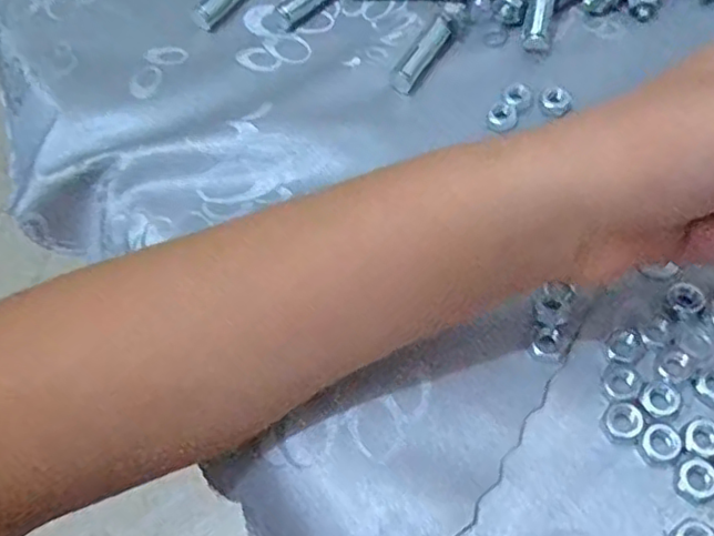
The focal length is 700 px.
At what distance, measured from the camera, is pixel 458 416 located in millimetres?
242

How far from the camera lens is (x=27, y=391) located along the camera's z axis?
0.725 ft

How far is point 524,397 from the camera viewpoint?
0.24 m

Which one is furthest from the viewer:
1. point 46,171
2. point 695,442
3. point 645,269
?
point 46,171

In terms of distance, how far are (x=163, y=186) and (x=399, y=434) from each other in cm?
15.2

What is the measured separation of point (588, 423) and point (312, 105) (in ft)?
0.61

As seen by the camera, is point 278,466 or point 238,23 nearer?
point 278,466

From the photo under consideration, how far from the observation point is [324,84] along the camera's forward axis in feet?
1.08

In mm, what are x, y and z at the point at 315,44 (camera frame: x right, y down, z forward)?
(-20, -111, 348)

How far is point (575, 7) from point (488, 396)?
0.21m

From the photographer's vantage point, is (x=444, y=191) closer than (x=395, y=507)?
Yes

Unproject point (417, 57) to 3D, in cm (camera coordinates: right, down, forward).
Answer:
(2.8, -9.8, 32.3)

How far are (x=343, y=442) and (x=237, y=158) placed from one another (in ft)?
0.45

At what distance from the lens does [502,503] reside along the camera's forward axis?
22.6 cm

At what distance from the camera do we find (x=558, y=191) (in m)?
0.19

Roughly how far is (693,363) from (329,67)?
207 millimetres

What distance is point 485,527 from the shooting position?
0.22 meters

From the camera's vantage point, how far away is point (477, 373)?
0.25 meters

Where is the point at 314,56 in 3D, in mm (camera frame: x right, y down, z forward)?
(-20, -103, 342)

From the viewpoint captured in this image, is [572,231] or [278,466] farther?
[278,466]

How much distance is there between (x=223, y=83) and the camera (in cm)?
34.4

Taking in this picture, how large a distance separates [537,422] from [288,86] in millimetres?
192

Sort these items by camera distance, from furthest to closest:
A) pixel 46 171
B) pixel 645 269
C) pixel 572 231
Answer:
1. pixel 46 171
2. pixel 645 269
3. pixel 572 231
